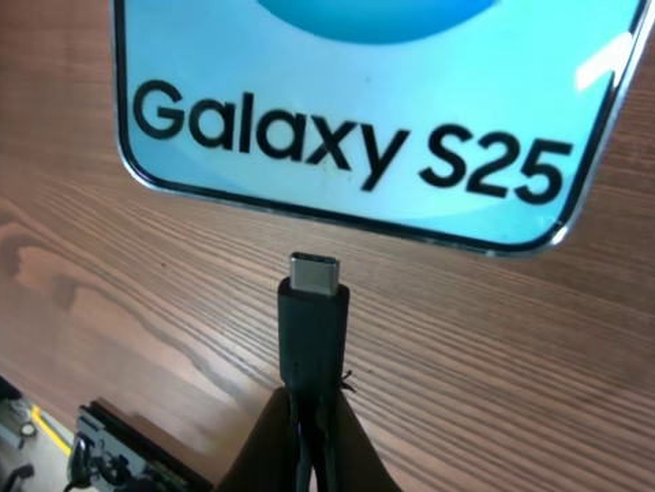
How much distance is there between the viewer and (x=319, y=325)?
8.6 centimetres

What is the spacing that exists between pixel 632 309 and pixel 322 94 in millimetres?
273

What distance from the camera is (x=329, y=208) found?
0.065m

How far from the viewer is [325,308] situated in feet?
0.278

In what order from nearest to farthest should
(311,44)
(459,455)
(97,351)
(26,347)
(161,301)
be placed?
(311,44) < (459,455) < (161,301) < (97,351) < (26,347)

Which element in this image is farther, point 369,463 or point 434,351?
point 434,351

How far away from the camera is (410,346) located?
322 mm

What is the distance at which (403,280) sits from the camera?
323 millimetres

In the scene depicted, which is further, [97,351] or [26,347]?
[26,347]

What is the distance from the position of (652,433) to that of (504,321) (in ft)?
0.320

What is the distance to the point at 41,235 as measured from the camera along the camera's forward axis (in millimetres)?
528

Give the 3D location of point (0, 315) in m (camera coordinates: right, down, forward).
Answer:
(-0.445, 0.094, 0.579)

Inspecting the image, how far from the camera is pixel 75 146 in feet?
1.616

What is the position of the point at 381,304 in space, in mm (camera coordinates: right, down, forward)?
(40, 43, 330)

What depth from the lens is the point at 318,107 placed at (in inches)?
2.39

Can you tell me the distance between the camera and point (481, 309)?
0.980 feet

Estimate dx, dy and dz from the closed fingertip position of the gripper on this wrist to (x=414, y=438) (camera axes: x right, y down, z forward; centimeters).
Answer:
(6.7, 10.4, 22.8)

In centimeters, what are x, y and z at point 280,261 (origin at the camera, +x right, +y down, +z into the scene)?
(-4.0, 1.3, 37.0)

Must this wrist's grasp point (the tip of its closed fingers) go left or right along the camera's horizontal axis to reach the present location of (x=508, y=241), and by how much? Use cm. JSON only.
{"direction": "right", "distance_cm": 2.9}

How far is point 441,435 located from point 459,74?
307mm

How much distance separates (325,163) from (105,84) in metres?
0.497

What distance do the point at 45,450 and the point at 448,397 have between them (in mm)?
2427

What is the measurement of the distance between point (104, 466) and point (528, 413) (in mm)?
399

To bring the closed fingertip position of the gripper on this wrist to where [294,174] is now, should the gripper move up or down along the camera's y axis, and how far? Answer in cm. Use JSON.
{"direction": "up", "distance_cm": 4.5}

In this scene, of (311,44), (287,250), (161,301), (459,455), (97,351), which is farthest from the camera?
(97,351)

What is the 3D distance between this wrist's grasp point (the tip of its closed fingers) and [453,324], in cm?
23.1
